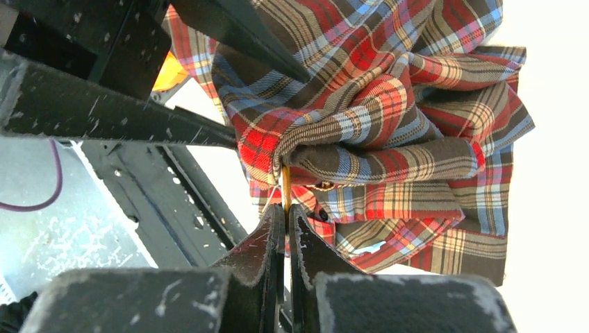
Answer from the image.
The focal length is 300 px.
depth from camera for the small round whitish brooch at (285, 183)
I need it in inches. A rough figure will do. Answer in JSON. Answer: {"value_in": 6}
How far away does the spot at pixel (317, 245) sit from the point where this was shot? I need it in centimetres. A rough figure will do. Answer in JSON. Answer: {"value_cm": 9}
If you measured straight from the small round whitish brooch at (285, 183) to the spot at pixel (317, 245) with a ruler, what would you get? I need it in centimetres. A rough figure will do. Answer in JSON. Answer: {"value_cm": 5}
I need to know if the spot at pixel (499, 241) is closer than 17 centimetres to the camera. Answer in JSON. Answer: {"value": false}
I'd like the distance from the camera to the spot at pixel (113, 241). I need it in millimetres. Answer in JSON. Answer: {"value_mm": 457}
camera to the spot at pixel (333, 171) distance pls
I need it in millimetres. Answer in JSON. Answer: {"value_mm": 154}
